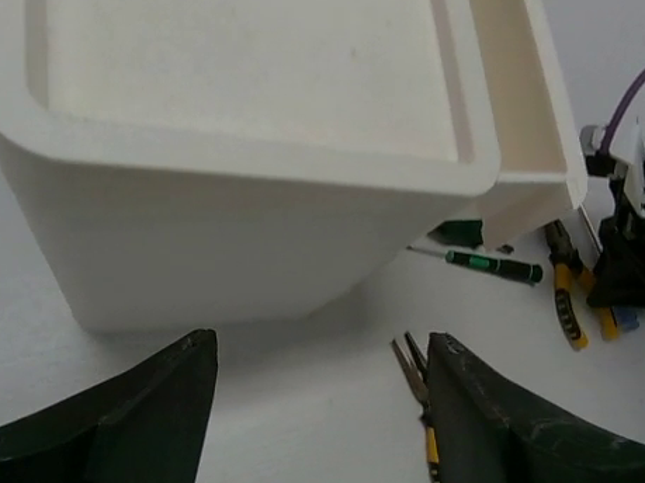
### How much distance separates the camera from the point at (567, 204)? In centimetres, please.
27.8 cm

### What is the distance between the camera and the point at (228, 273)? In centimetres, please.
29.3 cm

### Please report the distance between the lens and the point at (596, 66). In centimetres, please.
67.2 cm

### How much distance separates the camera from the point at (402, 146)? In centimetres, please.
23.6 cm

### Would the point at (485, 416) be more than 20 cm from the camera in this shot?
no

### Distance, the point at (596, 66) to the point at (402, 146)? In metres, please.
0.556 m

